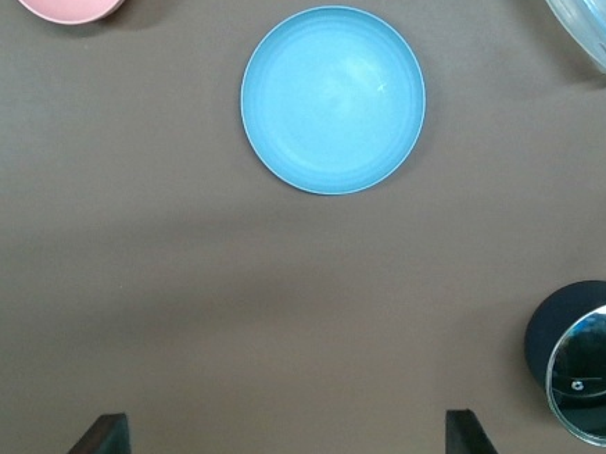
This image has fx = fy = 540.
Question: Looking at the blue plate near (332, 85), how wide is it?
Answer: 0.20 meters

